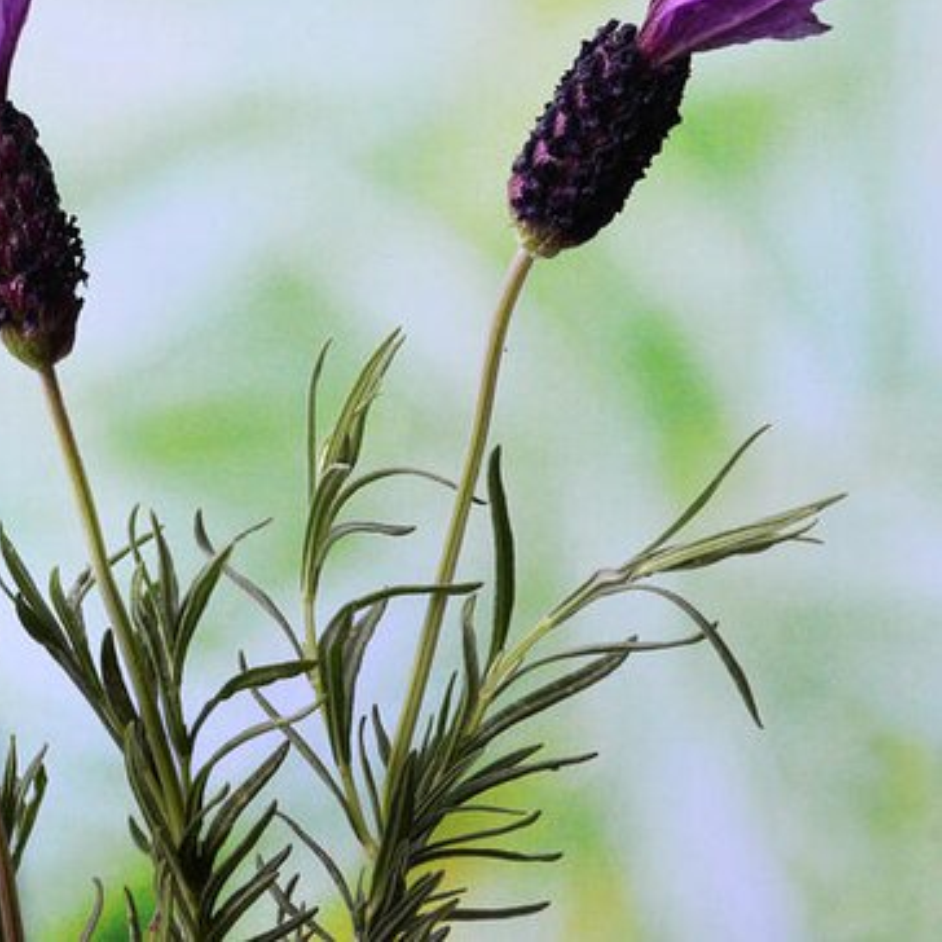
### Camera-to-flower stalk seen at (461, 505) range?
29.8 cm

